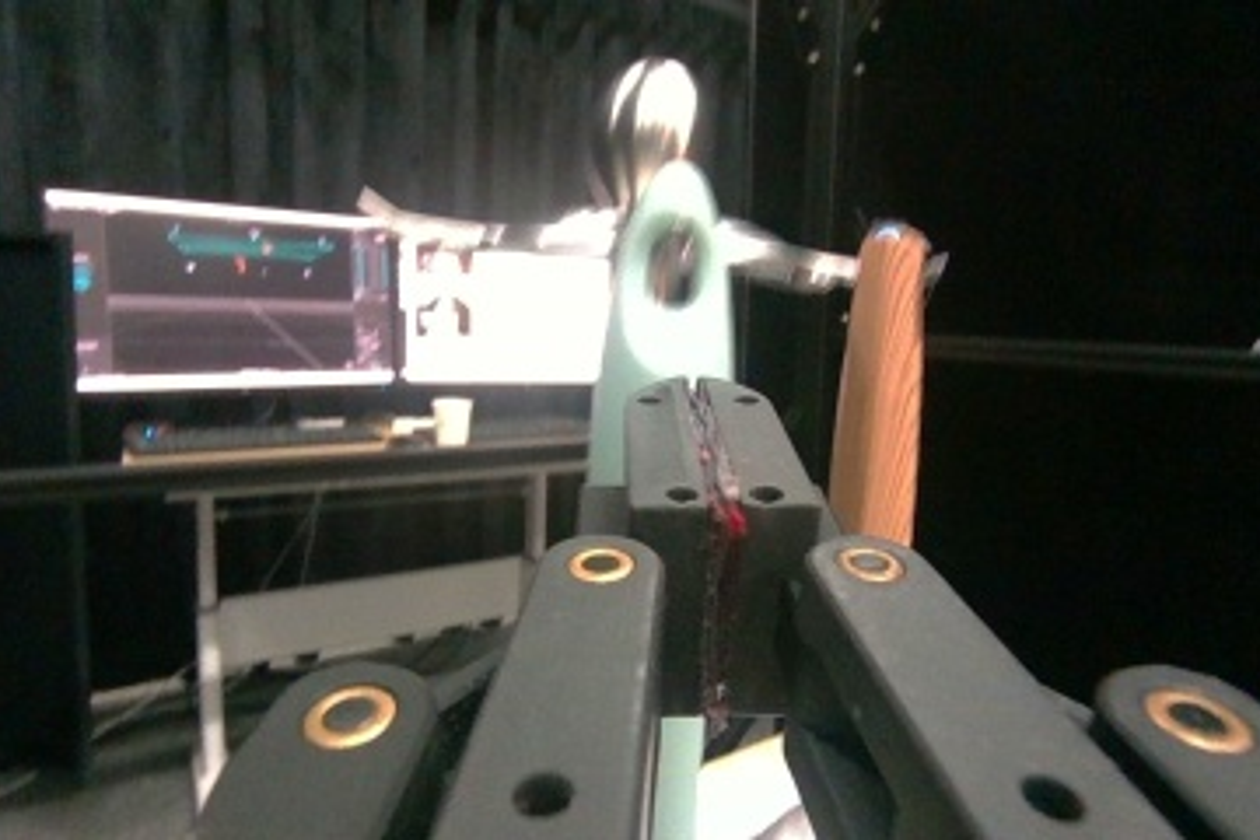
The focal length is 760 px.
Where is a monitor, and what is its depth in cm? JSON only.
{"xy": [229, 292], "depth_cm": 144.0}
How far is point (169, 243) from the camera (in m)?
1.375
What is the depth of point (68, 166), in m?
1.605
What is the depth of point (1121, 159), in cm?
114.2
